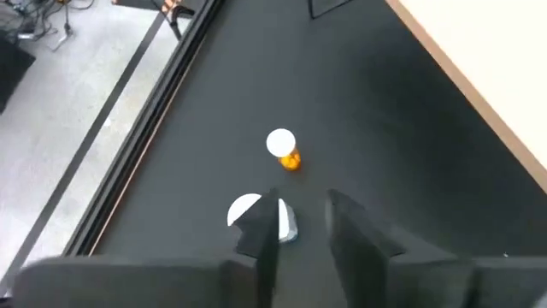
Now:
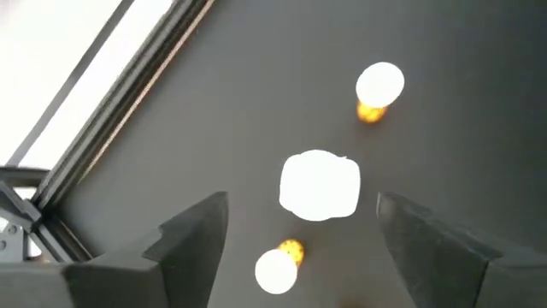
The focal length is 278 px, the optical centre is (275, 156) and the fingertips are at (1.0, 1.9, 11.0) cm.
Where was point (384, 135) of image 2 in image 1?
[304, 178]
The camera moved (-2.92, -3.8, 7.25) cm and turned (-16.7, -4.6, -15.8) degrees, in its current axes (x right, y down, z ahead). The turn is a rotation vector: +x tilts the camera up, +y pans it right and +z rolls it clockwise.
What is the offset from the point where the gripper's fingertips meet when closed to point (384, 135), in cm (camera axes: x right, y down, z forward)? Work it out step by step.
Same point in image 1: (304, 178)
Lens distortion: small
With the camera's turn undone = (304, 178) rotated by (16.7, 4.6, 15.8) degrees = (331, 107)
Shift in x = 331 - 384 = -53 px
Pixels from centre = 331 - 275 = 56 px
Depth = (focal length × move right - pixels from centre × move ahead) / shift = (278 × (-2.92) - 56 × 7.25) / (-53) = (-811.76 - 406) / (-53) = -1217.76 / (-53) = 23.0 cm
Right of the camera = (x - centre x) × depth / focal length = (384 - 275) × 23.0 / 278 = 9.0 cm
Down from the camera = (y - centre y) × depth / focal length = (135 - 156) × 23.0 / 278 = -1.7 cm
Offset = (right, down, depth) - fingertips = (9.0, -1.7, 23.0) - (1.0, 1.9, 11.0) = (8.0, -3.6, 12.0) cm
Between the fingers? no
